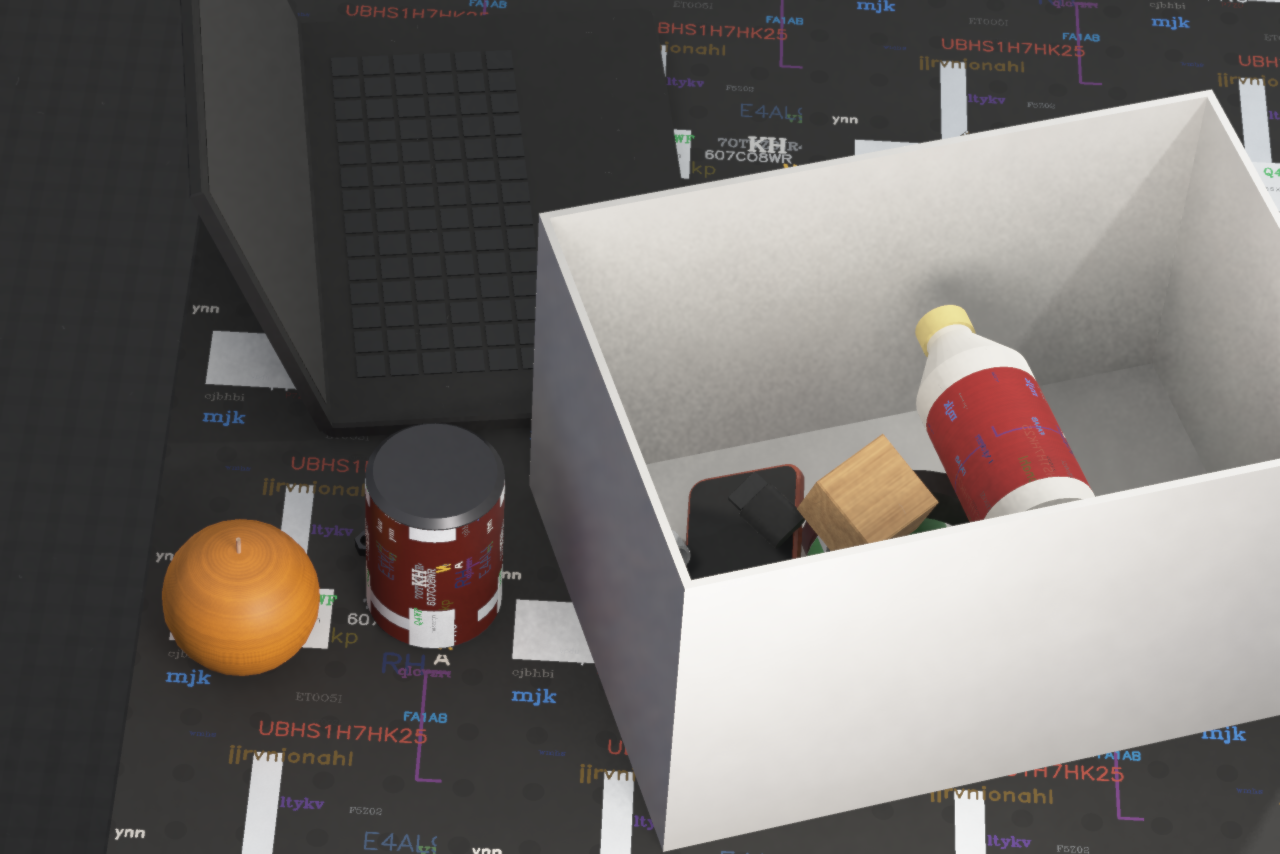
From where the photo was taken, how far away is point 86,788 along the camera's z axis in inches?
128.01

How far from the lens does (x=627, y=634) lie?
6.897 ft

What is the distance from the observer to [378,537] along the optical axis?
2.147m

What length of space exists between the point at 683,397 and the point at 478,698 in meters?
0.211

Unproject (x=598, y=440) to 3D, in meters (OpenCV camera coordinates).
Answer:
(-0.021, 0.007, 2.080)

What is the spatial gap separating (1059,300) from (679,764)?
397 millimetres

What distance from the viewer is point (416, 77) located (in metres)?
2.474

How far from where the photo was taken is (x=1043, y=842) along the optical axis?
213.4cm

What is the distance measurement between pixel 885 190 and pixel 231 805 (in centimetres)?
47.9

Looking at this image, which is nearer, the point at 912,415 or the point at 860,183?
the point at 860,183

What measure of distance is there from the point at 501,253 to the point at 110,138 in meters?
1.423

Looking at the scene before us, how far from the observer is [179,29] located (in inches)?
150.91

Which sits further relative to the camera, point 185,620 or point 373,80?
point 373,80

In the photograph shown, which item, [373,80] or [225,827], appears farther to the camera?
[373,80]

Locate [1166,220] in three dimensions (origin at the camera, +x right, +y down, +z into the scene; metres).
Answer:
(0.295, -0.116, 2.264)

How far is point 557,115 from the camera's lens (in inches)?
96.81

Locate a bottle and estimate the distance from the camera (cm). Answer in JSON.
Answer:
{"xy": [991, 422], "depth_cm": 210.4}

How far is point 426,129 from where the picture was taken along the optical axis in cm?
244.5
